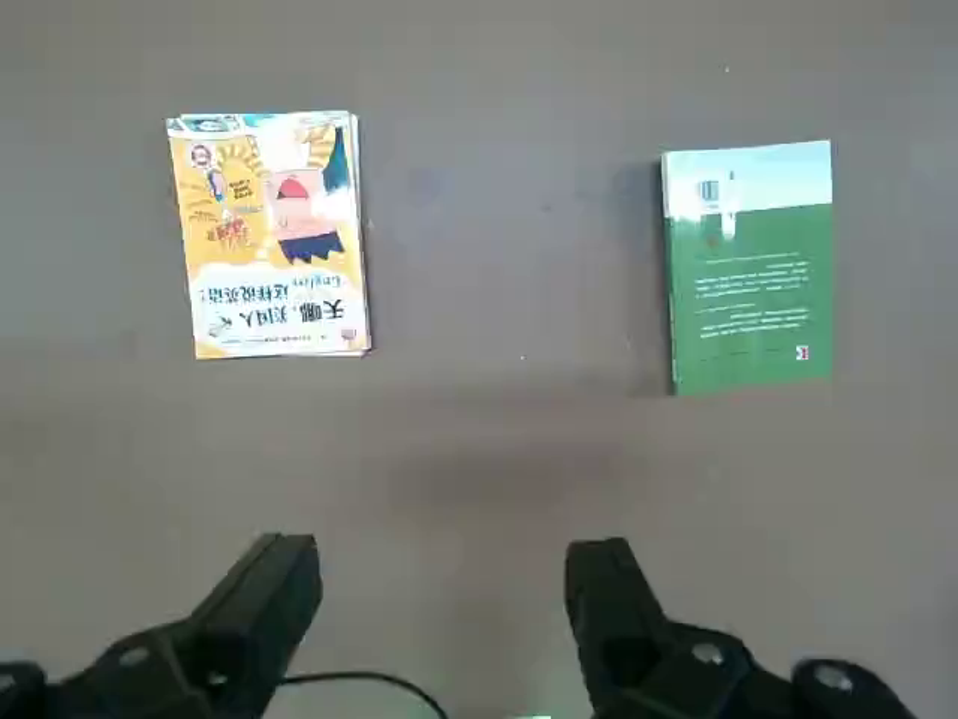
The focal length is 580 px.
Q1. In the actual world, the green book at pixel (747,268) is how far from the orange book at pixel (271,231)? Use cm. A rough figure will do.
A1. Around 48 cm.

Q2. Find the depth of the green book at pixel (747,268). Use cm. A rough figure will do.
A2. Maybe 58 cm.

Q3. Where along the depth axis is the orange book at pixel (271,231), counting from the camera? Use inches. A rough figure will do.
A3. Roughly 22 in from the viewpoint.

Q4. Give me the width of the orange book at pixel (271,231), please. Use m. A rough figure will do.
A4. 0.18 m or so.

